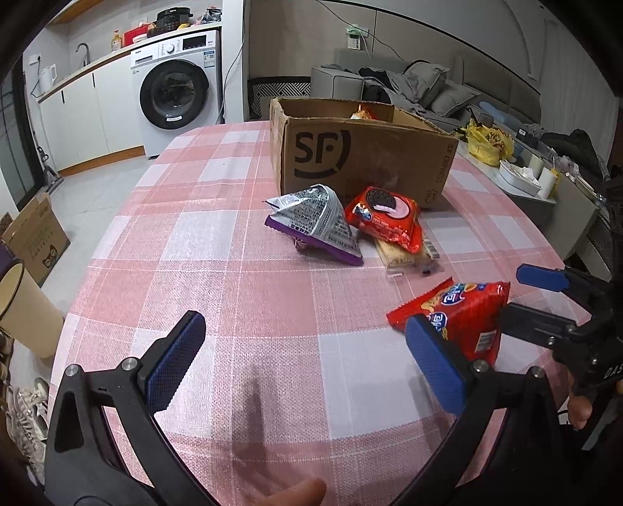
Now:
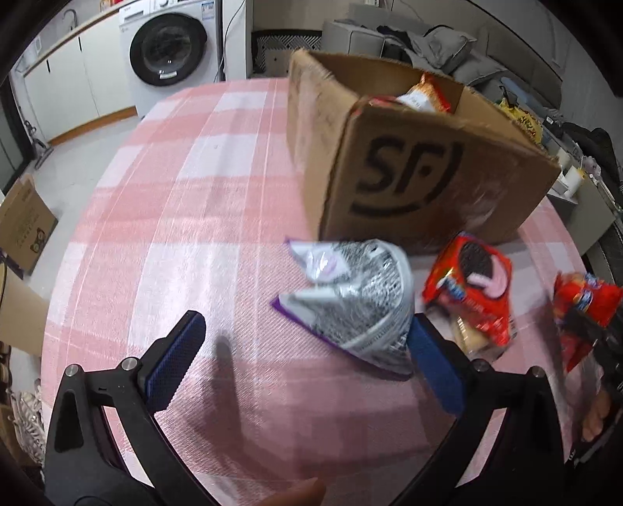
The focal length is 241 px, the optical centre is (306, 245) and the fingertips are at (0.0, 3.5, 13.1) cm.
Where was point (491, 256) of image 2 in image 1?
[394, 197]
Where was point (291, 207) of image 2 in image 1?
[270, 193]
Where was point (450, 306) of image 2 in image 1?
[367, 228]
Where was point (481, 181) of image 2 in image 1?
[375, 152]
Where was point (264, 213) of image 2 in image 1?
[254, 196]
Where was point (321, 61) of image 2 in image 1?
[281, 102]
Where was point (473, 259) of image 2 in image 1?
[378, 197]
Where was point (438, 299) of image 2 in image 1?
[359, 225]
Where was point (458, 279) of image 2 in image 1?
[366, 206]
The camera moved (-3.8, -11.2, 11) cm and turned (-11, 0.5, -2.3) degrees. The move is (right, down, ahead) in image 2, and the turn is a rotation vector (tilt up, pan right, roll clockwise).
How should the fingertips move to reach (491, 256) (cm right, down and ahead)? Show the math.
Same point in image 1: (394, 197)
Lens distortion: too large to triangulate
Depth ≈ 15.1 cm
Right of the camera ≈ 14.9 cm
Down from the camera ≈ 0.9 cm
Offset = (right, down, depth) - fingertips = (14.9, 0.9, 15.1) - (0.0, 3.5, 13.1) = (14.9, -2.6, 2.0) cm
Would closing now pinch that exact spot? no
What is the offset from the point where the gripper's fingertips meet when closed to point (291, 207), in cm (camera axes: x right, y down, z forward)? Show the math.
Same point in image 1: (270, 193)
Lens distortion: small
With the camera's turn undone = (270, 193) rotated by (11, -0.5, 2.3) degrees = (269, 140)
Parallax in y = 140 - 207 = -67 px
Pixels from centre = 140 - 245 = -105 px
Depth = (focal length · move down - pixels from centre · move ahead) / parallax = (241 · (-11.2) - (-105) · 11) / (-67) = (-2699.2 - (-1155)) / (-67) = -1544.2 / (-67) = 23.0 cm
Right of the camera = (x - centre x) · depth / focal length = (291 - 306) · 23.0 / 241 = -1.4 cm
Down from the camera = (y - centre y) · depth / focal length = (207 - 245) · 23.0 / 241 = -3.6 cm
Offset = (right, down, depth) - fingertips = (-1.4, -3.6, 23.0) - (0.0, 3.5, 13.1) = (-1.4, -7.1, 9.9) cm
Would closing now pinch that exact spot? no
